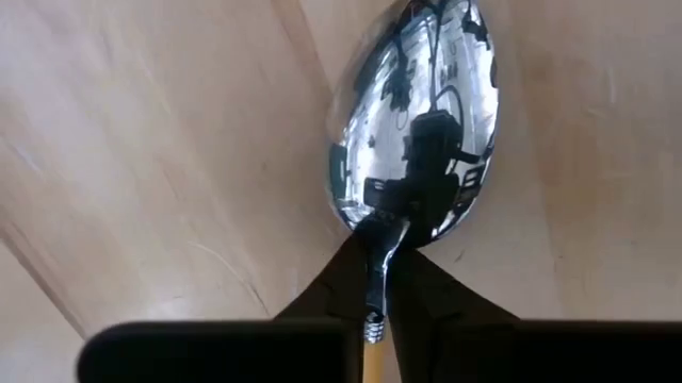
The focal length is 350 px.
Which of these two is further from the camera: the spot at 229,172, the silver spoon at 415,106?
spot at 229,172
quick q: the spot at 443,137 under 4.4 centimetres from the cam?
No.
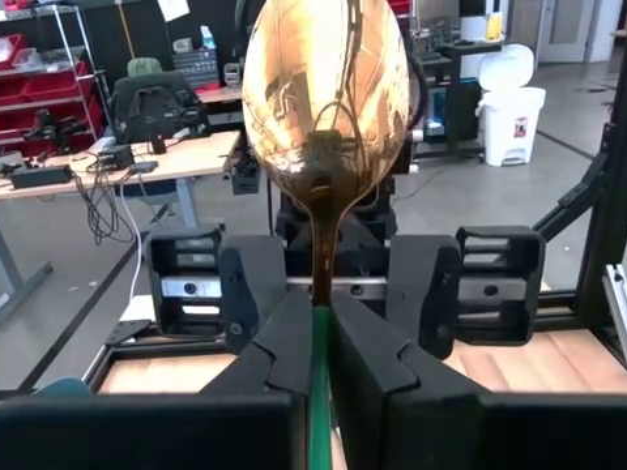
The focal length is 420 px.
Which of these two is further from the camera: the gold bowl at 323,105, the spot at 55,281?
spot at 55,281
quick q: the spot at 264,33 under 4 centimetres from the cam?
No.
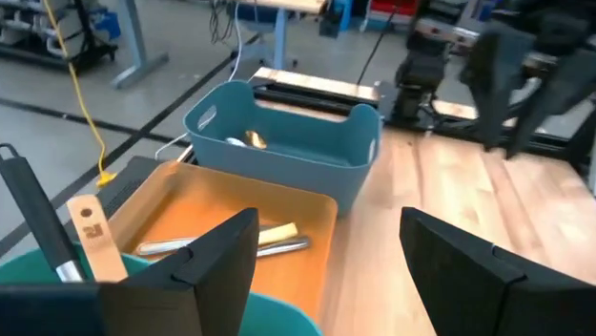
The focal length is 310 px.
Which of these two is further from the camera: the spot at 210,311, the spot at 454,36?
spot at 454,36
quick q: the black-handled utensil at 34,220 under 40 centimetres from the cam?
Yes.
